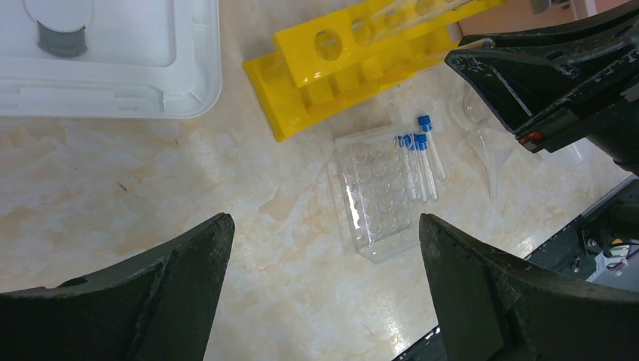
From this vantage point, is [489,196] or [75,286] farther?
[489,196]

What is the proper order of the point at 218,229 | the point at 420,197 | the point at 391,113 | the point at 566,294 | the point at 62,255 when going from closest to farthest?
the point at 566,294 → the point at 218,229 → the point at 62,255 → the point at 391,113 → the point at 420,197

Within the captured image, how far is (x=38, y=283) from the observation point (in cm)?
24.6

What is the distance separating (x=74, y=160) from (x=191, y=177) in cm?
8.6

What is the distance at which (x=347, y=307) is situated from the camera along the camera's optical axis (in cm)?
36.5

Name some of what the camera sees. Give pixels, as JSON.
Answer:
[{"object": "clear rack", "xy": [376, 198]}, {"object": "clear funnel", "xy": [482, 144]}]

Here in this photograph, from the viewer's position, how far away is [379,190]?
1.202ft

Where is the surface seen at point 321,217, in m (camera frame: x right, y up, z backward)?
(-0.004, -0.039, -0.341)

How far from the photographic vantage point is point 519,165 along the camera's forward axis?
0.47 meters

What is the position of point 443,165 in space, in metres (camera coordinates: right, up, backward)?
(0.148, 0.018, -0.405)

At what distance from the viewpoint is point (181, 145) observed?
279 millimetres

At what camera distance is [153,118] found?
0.26m

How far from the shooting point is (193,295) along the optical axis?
0.11 m

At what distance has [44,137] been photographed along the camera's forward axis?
0.784 ft

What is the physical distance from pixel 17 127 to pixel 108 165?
6.1 cm

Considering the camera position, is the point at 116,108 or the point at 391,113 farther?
the point at 391,113

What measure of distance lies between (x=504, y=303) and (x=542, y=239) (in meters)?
0.52

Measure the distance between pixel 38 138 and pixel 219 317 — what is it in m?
0.21
